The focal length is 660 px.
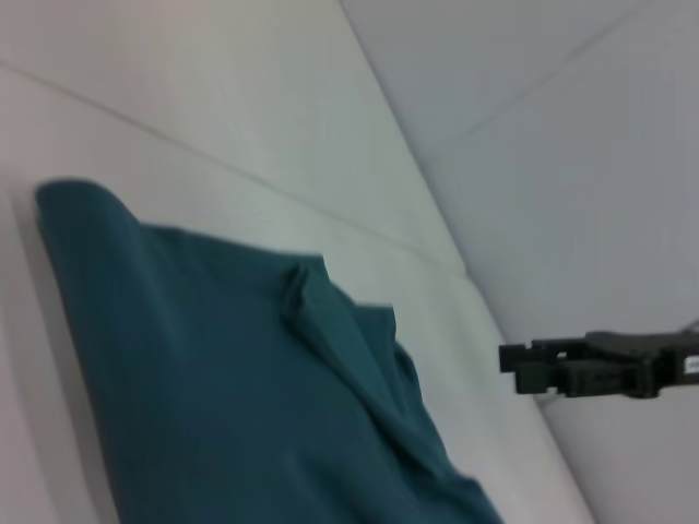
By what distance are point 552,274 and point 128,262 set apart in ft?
2.196

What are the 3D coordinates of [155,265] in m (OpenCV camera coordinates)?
(-0.102, 0.000, 0.366)

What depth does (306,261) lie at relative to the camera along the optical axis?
51.4cm

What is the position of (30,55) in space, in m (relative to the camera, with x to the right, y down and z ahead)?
(-0.175, -0.119, 0.377)

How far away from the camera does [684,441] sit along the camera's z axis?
0.776 meters

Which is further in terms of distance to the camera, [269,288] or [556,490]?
[556,490]

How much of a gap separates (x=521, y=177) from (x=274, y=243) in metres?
0.525

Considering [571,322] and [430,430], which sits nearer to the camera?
[430,430]

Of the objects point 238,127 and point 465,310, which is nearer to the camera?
point 238,127

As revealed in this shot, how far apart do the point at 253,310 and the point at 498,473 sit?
0.336 m

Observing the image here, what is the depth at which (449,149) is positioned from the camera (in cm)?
98.0

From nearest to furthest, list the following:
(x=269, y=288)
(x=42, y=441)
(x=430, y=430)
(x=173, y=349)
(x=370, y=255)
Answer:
(x=42, y=441)
(x=173, y=349)
(x=269, y=288)
(x=430, y=430)
(x=370, y=255)

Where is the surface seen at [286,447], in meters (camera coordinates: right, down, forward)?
(-0.030, 0.097, 0.357)

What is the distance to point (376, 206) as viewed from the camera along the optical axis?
2.413 ft

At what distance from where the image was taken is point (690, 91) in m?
0.818

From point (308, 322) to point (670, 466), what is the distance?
564mm

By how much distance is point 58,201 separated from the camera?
0.318 metres

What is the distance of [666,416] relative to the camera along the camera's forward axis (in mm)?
788

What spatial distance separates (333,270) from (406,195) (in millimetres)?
331

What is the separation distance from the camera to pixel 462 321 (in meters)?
0.781

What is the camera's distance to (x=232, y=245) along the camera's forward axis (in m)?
0.443

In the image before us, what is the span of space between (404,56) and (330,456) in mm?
794

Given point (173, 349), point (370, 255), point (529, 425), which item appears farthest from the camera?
point (529, 425)
